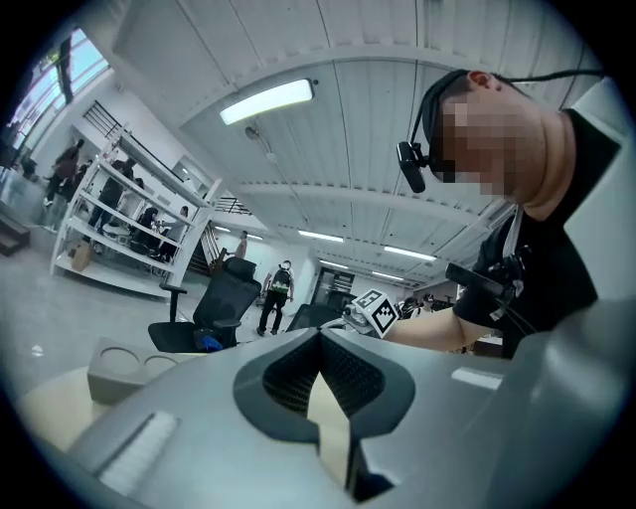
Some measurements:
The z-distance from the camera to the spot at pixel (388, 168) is 1.81 m.
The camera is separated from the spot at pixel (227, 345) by 0.81 m.
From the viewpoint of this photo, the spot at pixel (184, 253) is 2.30 m away.
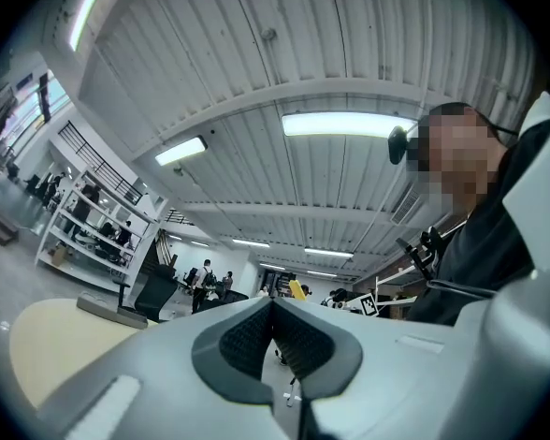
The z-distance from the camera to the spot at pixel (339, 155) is 1.64 m.
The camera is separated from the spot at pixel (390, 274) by 3.07 m.
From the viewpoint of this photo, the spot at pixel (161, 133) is 1.72 m away.
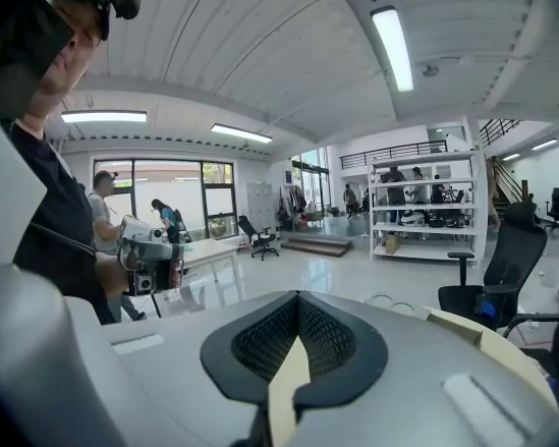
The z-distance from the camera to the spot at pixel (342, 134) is 3.08 m.
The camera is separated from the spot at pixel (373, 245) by 2.68 m.
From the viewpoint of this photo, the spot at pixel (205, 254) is 1.71 m away.
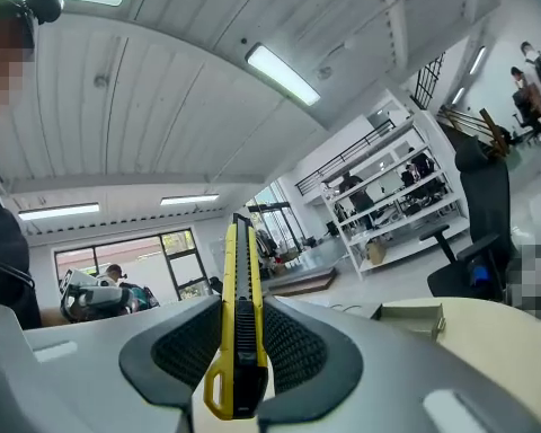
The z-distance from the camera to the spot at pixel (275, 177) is 4.20 m.
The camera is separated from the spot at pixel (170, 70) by 1.10 m.
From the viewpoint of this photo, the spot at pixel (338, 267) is 3.66 m away.
